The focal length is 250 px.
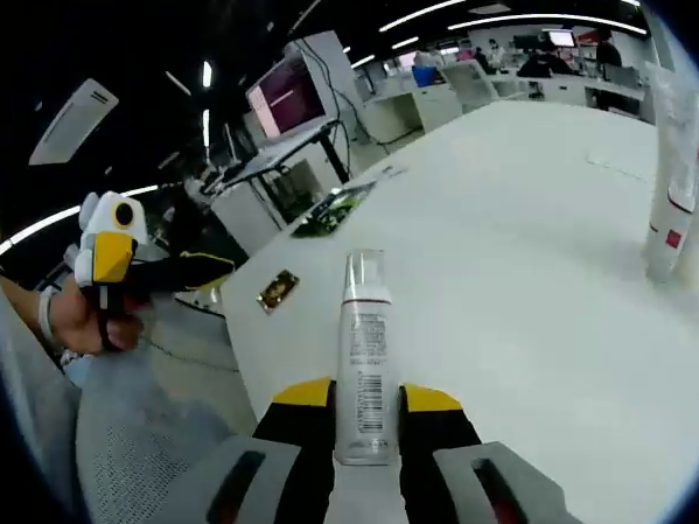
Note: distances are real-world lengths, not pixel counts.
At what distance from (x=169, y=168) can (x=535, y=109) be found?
561.5 cm

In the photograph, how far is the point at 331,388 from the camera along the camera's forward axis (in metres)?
0.098

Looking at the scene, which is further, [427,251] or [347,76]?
[347,76]

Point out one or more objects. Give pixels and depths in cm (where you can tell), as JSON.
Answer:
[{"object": "clear bottle", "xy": [364, 369]}, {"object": "white tube", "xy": [673, 165]}, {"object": "tabletop", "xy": [525, 245], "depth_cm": 19.9}]

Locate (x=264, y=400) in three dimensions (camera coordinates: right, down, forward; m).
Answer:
(-0.084, 0.132, 0.201)

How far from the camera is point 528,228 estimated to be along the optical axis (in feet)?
0.696

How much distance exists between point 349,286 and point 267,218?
1.711m

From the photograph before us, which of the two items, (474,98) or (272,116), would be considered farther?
(474,98)

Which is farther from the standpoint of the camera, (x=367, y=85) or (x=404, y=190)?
(x=367, y=85)

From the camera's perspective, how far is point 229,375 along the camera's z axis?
250mm

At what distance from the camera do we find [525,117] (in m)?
0.477

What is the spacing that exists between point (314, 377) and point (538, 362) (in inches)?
7.16

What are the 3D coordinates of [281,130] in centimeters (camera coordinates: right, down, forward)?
(-22.9, -43.6, 71.4)

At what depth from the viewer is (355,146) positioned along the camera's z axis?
407.7cm

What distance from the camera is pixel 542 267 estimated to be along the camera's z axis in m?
0.172

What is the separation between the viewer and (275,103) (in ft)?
2.112

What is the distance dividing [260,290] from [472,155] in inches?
17.15

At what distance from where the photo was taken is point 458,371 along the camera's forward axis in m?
0.150
